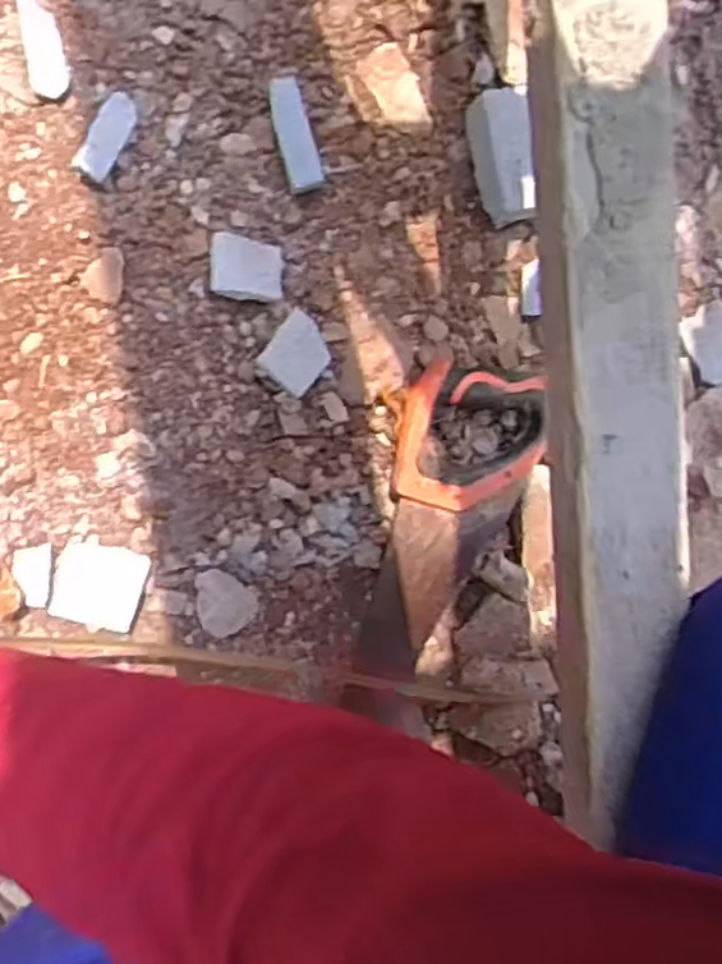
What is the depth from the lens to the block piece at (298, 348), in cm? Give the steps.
Edges: (313, 318), (266, 377)
Physical size parallel to the image plane ≈ 6.5 cm
Size in the image = √((313 − 266)² + (377 − 318)²) = 75 px
Focal length ≈ 890 px
Distance = focal length × physical size ÷ size in the image = 890 × 6.5 ÷ 75 = 77.1 cm
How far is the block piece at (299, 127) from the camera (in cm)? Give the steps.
Edges: (276, 77), (310, 192)
Physical size parallel to the image plane ≈ 9.8 cm
Size in the image = √((310 − 276)² + (192 − 77)²) = 120 px
Distance = focal length × physical size ÷ size in the image = 890 × 9.8 ÷ 120 = 72.7 cm
